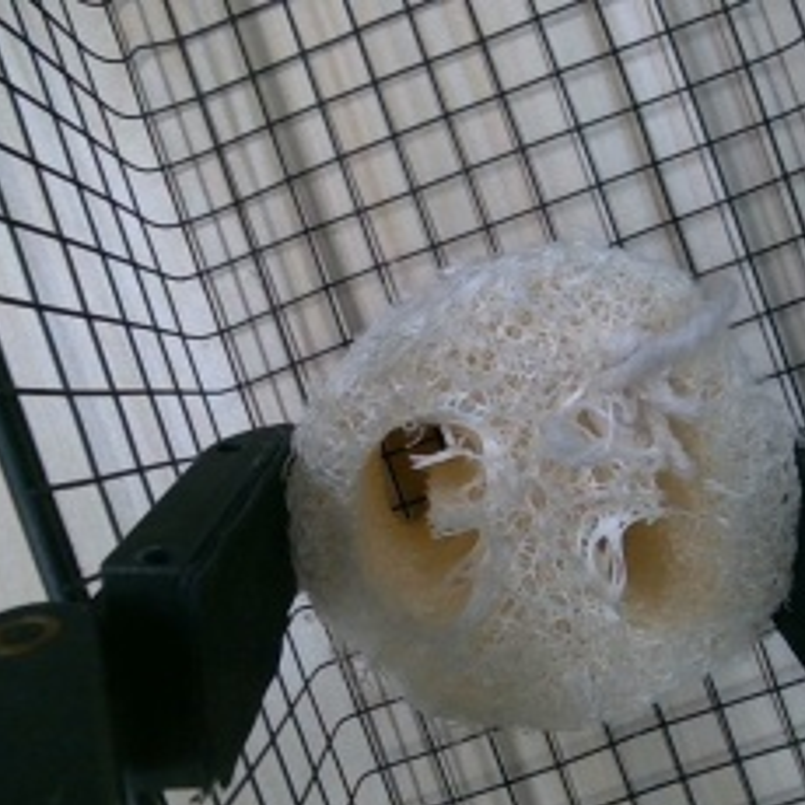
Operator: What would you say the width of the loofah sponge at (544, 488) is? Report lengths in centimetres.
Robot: approximately 5.8 centimetres
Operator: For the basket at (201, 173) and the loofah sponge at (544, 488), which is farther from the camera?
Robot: the basket
